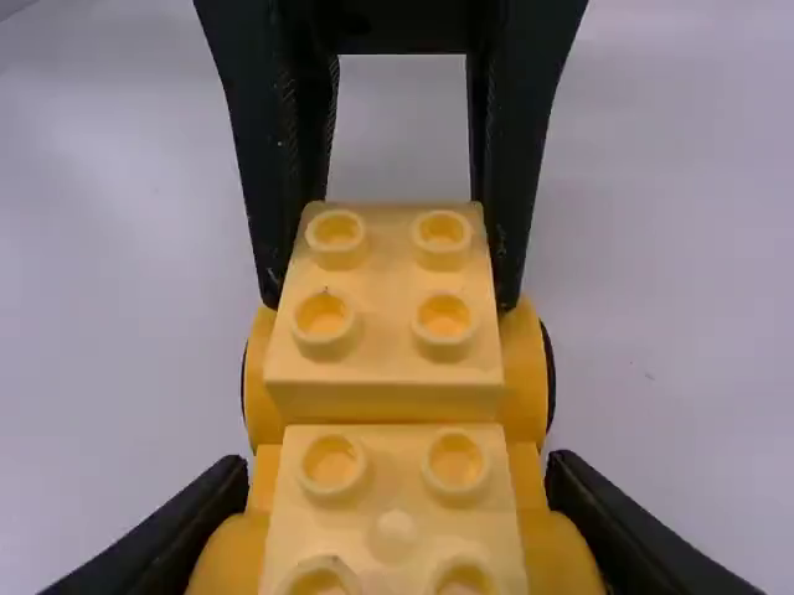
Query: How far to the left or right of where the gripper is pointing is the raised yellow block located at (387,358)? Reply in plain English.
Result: For the raised yellow block located at (387,358): 0.2 cm left.
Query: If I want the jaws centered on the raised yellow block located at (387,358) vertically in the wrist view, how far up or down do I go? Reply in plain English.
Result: 3.5 cm up relative to the gripper axis.
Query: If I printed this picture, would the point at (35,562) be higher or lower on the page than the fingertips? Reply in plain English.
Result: In the picture, the point at (35,562) appears lower than the fingertips.
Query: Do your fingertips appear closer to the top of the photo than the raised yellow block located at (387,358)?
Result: No.
